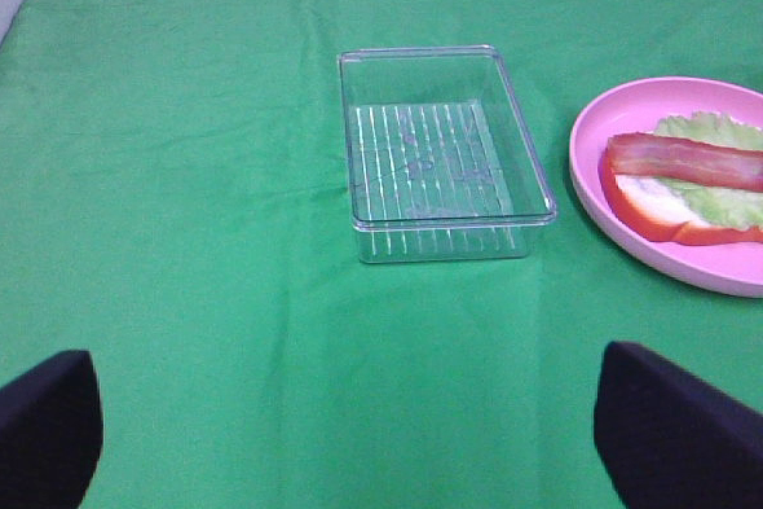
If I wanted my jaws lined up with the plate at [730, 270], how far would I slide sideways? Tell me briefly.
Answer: Looks like 26.3 cm to the right.
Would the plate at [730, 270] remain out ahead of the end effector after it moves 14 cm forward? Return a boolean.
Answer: true
